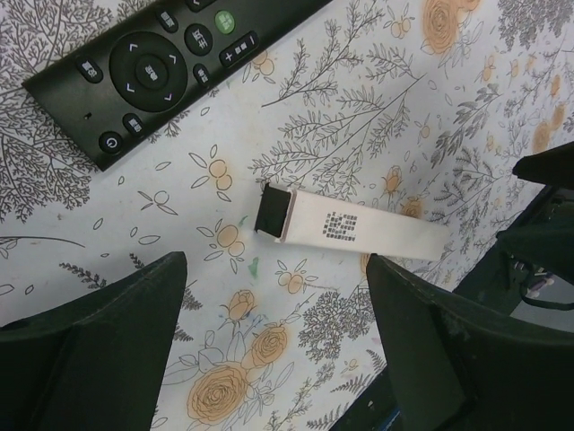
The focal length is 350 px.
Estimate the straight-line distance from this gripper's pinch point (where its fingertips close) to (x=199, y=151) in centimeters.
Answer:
6.7

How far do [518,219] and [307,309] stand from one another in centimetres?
30.1

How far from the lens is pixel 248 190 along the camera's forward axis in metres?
0.19

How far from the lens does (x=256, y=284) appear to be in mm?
208

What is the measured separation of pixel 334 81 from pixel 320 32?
0.090 ft

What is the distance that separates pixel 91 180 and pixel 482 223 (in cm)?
34.4

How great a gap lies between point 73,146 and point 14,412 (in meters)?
0.11

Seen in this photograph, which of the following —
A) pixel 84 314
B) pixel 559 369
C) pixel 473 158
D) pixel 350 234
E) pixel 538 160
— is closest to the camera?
pixel 559 369

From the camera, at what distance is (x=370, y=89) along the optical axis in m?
0.22

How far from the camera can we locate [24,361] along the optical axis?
0.185ft

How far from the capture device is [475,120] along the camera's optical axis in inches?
11.75

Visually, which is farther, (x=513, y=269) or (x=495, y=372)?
(x=513, y=269)

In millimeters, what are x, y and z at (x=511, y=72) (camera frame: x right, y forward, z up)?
(208, 312, 131)

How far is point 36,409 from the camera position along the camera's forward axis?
0.06 metres

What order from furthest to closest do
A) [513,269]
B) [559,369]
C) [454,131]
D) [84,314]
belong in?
1. [513,269]
2. [454,131]
3. [84,314]
4. [559,369]

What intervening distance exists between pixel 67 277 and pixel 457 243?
1.025ft

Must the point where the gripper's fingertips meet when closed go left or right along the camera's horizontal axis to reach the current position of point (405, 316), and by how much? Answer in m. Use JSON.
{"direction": "right", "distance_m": 0.039}

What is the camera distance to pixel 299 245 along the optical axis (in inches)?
8.64

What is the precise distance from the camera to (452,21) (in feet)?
0.83

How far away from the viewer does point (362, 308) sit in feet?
0.88

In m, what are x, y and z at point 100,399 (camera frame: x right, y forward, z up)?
(-0.041, 0.080, -0.041)

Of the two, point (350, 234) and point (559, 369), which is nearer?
point (559, 369)

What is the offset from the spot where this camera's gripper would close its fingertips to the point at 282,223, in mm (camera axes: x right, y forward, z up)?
(3, 30, 16)

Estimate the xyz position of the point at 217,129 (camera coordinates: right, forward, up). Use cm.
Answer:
(-3.1, 17.3, 4.4)

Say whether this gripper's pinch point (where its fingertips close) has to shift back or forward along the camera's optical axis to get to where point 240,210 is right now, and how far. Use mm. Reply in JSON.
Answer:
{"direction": "forward", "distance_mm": 42}

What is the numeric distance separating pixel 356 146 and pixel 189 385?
17.6 centimetres

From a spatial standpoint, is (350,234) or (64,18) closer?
(64,18)
